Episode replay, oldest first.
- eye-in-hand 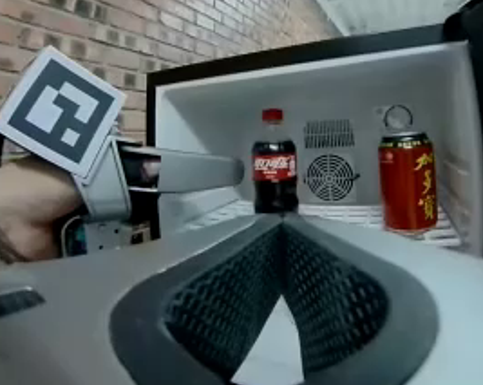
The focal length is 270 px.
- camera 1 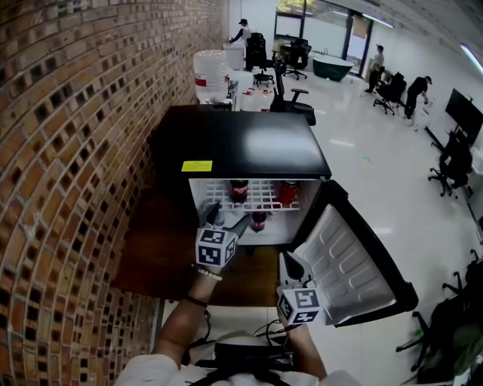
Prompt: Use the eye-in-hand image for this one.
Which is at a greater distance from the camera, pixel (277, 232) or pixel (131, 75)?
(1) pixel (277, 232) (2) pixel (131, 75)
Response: (2)

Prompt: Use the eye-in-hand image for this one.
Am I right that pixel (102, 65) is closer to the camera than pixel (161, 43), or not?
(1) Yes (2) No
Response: (1)

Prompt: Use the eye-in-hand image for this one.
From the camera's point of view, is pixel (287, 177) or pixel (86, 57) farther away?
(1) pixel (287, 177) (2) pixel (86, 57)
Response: (2)

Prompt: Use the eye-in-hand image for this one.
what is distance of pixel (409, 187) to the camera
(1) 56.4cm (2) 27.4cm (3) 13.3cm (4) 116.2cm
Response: (2)

